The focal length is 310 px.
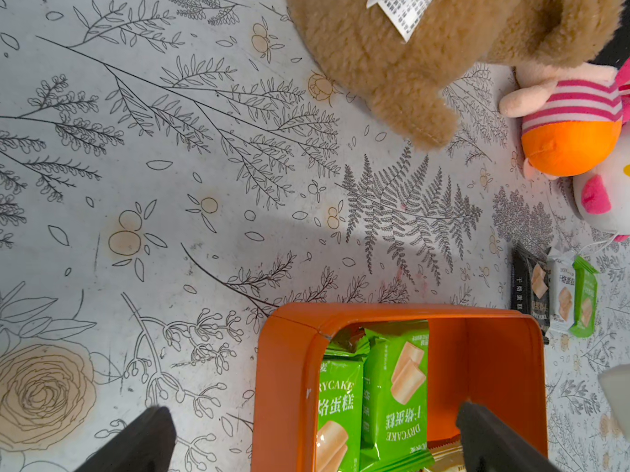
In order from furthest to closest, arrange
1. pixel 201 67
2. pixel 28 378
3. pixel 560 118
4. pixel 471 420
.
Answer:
1. pixel 560 118
2. pixel 201 67
3. pixel 28 378
4. pixel 471 420

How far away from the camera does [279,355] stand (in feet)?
0.48

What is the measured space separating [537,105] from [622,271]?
348mm

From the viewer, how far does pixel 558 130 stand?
29.6cm

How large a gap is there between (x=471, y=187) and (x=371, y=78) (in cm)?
16.4

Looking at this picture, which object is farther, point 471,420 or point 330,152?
point 330,152

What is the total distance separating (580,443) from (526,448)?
432 millimetres

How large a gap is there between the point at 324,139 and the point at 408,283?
0.383 feet

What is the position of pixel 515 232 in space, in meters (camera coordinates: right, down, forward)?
(0.203, -0.003, 0.319)

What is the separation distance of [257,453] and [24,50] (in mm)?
201

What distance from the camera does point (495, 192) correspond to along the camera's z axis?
0.30 m

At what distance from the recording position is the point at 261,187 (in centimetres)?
17.9

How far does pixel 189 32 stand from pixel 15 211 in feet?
0.38

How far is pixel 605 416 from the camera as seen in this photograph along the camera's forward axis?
39.9 cm

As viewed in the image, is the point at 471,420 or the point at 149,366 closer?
the point at 471,420

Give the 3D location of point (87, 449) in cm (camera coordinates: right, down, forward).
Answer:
(-9.7, 8.5, 12.7)

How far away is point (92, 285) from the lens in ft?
0.44

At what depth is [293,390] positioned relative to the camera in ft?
0.42

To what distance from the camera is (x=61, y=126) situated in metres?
0.13

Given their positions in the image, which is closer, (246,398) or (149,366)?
(149,366)

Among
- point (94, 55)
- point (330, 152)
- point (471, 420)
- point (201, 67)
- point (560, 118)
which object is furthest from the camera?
point (560, 118)

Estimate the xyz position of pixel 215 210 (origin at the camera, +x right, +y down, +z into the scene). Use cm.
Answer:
(-5.3, -1.2, 16.4)

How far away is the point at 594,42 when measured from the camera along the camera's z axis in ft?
0.66
